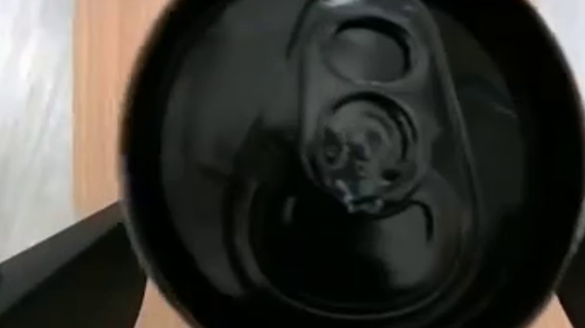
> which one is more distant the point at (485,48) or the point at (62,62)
The point at (62,62).
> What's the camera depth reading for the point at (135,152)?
Around 8.0 cm.
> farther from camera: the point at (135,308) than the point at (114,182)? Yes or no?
No.
